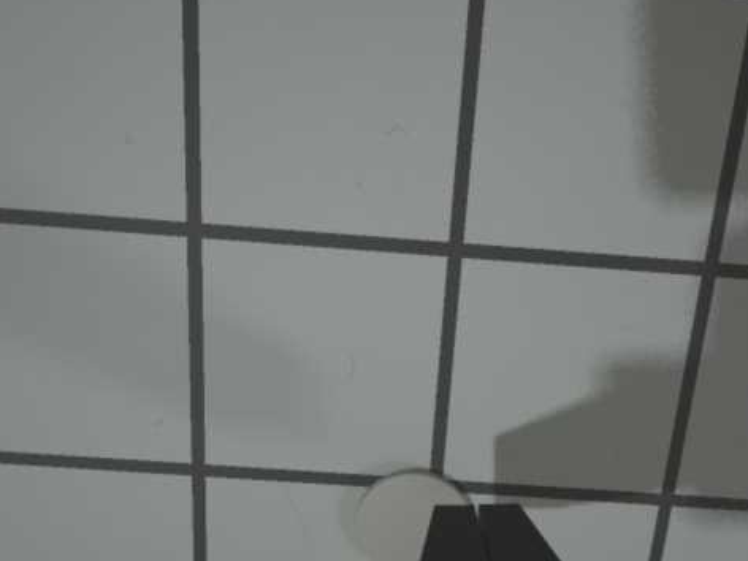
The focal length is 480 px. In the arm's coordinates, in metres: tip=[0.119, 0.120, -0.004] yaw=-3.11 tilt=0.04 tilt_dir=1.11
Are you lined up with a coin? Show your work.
Coin: at (401, 517)
Where the gripper would land: (466, 485)
Offset right in the picture ~ -0.014 m
Offset up in the picture ~ -0.006 m
Picture right, in the arm's axes = (cos(yaw), sin(yaw)) = (cos(-3.11), sin(-3.11)) = (-1.000, -0.032)
Picture up, in the arm's axes = (-sin(yaw), cos(yaw)) = (0.032, -1.000)
Move = offset right * picture right + offset up * picture up = -0.014 * (-1.000, -0.032) + (-0.006) * (0.032, -1.000) = (0.014, 0.006) m
New position = tip + move = (0.119, 0.120) + (0.014, 0.006) = (0.133, 0.126) m
Length of the move = sqrt(0.014**2 + 0.006**2) = 0.015 m
Lined up (within 0.02 m)? 0.015 < 0.02, so yes
